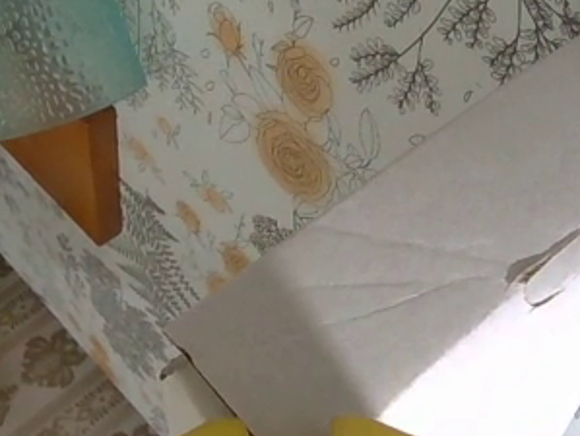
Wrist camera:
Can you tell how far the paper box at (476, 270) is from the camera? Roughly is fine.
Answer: It's about 116 mm away.
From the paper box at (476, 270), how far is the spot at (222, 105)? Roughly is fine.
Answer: I get 209 mm.
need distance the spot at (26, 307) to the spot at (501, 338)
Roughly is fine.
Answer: The distance is about 812 mm.
